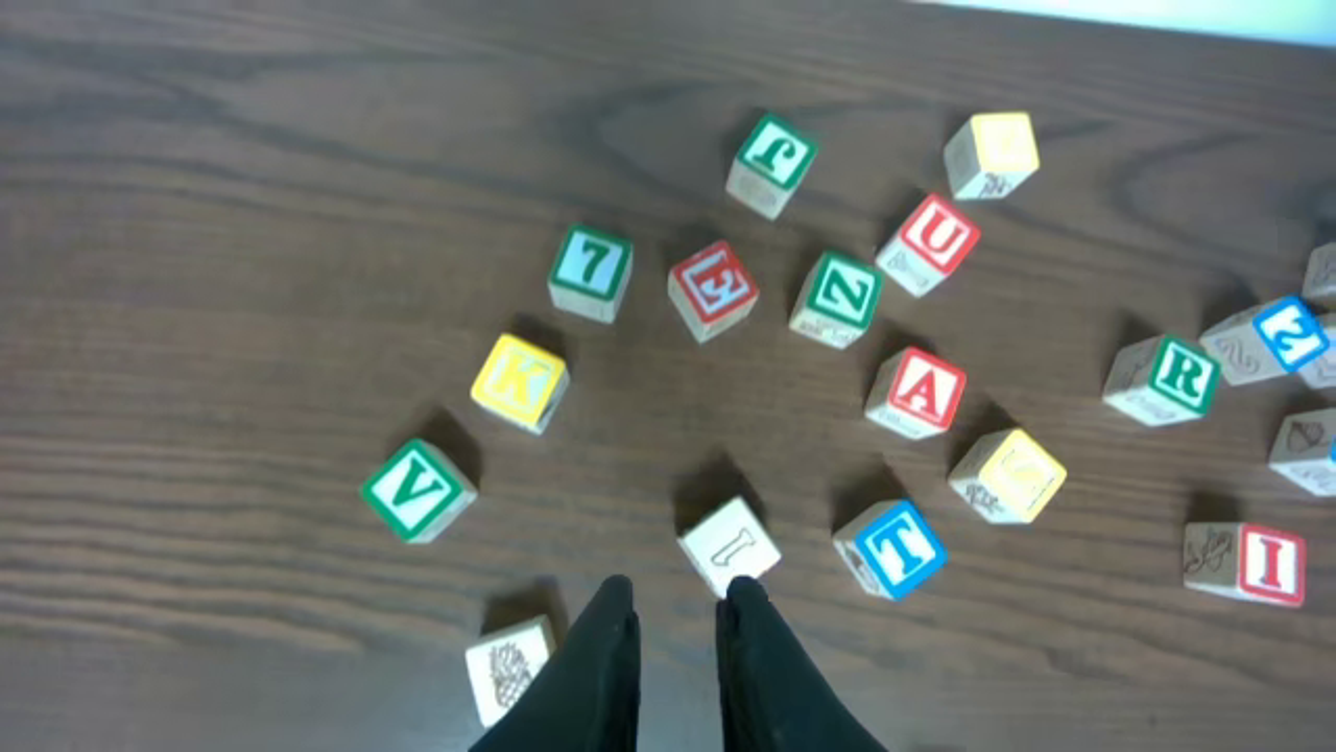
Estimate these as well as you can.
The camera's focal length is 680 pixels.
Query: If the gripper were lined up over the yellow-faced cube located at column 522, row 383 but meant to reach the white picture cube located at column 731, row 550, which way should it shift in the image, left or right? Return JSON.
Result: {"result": "right"}
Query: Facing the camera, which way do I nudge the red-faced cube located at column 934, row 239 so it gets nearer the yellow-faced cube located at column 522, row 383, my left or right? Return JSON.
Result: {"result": "right"}
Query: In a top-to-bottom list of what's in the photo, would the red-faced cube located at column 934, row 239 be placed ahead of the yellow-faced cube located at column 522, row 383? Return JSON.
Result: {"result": "yes"}
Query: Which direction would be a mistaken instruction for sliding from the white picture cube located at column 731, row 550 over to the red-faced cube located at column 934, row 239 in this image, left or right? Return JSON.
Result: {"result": "left"}
